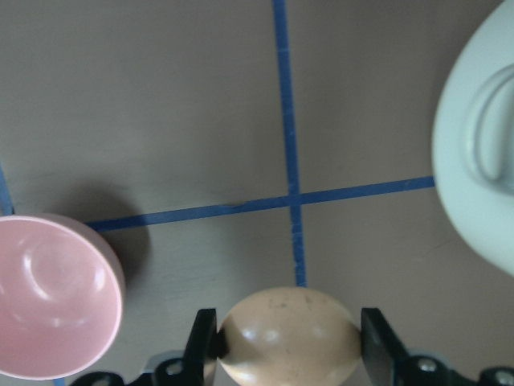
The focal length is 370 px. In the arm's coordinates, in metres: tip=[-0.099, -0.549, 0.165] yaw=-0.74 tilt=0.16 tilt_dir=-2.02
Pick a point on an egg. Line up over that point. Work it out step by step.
Egg: at (286, 337)
Where the gripper would land: (287, 327)
Gap right in the image ≈ -0.003 m
Gap up in the image ≈ 0.007 m (as if seen from straight overhead; perspective puts the point's pixel below the landing spot)
Image right, in the arm's axes = (cos(yaw), sin(yaw)) = (cos(-0.74), sin(-0.74)) = (0.738, -0.674)
Image up, in the arm's axes = (-sin(yaw), cos(yaw)) = (0.674, 0.738)
Move = gap right × image right + gap up × image up = -0.003 × (0.738, -0.674) + 0.007 × (0.674, 0.738) = (0.003, 0.007) m
Target = tip + move = (-0.099, -0.549) + (0.003, 0.007) = (-0.096, -0.542) m
Distance to move = √(0.003² + 0.007²) = 0.008 m
Lined up before moving (within 0.02 m)? 0.008 < 0.02, so yes
